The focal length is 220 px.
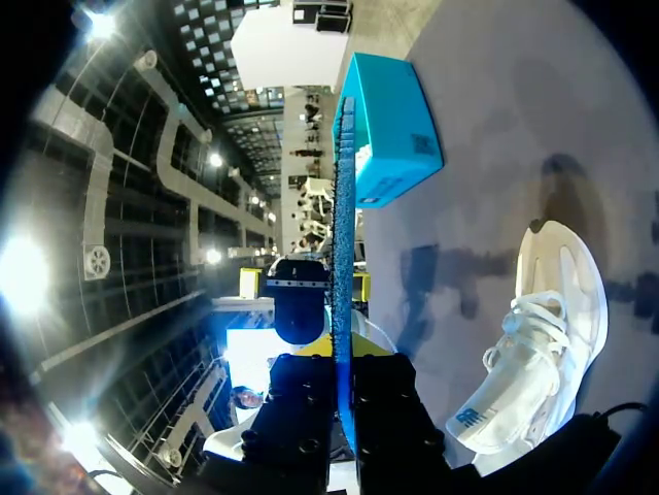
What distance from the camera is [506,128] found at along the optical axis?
0.614 feet

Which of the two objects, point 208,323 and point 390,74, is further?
point 208,323

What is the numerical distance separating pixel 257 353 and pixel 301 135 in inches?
259.28

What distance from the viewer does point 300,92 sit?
5271 mm

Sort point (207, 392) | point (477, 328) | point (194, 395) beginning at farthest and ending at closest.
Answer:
point (207, 392)
point (194, 395)
point (477, 328)

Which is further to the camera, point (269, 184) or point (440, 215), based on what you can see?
point (269, 184)

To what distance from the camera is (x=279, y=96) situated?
17.841 ft

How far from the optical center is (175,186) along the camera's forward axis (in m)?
4.670

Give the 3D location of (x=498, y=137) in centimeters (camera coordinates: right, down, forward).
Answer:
(20.8, -15.6, 20.5)

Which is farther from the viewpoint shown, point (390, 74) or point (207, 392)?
point (207, 392)

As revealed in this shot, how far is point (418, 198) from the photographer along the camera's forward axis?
0.452 metres

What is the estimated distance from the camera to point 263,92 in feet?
16.921

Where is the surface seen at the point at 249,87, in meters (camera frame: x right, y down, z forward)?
(-2.604, -4.600, 4.266)

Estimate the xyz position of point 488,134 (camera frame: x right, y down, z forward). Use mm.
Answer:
(205, -168, 222)

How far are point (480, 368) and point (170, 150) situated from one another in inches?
284.71

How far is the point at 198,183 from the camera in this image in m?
5.577

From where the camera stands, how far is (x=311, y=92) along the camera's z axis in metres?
5.283

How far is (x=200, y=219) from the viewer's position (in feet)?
19.607

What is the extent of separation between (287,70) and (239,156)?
167.90 inches

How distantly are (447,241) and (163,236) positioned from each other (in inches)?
260.31

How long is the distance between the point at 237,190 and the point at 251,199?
74.8cm

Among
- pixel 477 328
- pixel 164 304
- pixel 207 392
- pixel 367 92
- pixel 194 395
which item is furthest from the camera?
pixel 207 392

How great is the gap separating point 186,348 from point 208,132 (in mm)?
7094
